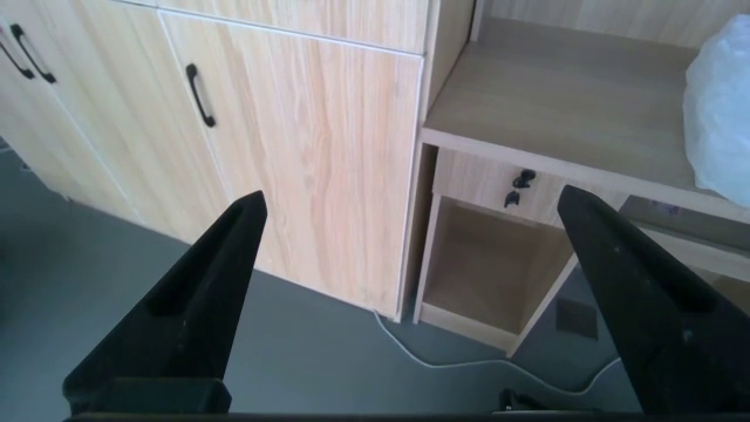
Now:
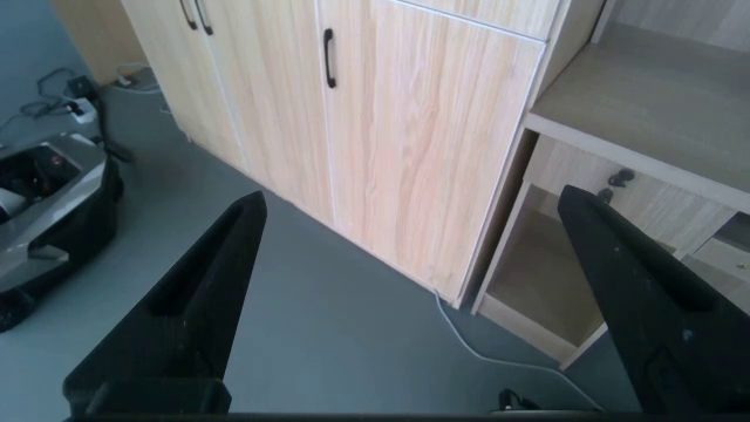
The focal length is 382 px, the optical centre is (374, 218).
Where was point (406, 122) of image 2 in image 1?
[300, 152]
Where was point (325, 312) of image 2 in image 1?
[261, 361]
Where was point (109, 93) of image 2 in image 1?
out of view
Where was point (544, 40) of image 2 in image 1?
[421, 54]
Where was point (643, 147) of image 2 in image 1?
[538, 146]
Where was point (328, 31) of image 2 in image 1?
[191, 66]
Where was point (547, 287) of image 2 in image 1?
[480, 282]
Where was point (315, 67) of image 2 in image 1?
[187, 106]
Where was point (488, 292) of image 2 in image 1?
[424, 301]
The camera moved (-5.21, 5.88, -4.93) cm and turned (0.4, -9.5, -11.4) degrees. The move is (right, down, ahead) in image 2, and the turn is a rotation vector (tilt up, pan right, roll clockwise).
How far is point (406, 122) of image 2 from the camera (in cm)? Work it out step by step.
Same point in image 1: (300, 152)
Lens distortion: small
With the camera's turn undone = (300, 152) rotated by (-0.4, 9.5, 11.4) degrees = (378, 149)
Disparity in x = 378 - 406 = -28 px
Pixels from centre = 378 - 374 = 4 px
Depth = (focal length * move right - pixels from centre * move ahead) / disparity = (382 * (-5.21) - 4 * (-4.93)) / (-28) = (-1990.22 - (-19.72)) / (-28) = -1970.5 / (-28) = 70.4 cm
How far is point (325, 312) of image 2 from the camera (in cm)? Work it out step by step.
Same point in image 1: (261, 361)
Lens distortion: small
With the camera's turn undone = (261, 361) rotated by (-0.4, 9.5, 11.4) degrees = (302, 340)
Disparity in y = 340 - 312 = 28 px
Pixels from centre = 340 - 218 = 122 px
Depth = (focal length * move down - pixels from centre * move ahead) / disparity = (382 * 5.88 - 122 * (-4.93)) / 28 = (2246.16 - (-601.46)) / 28 = 2847.62 / 28 = 101.7 cm
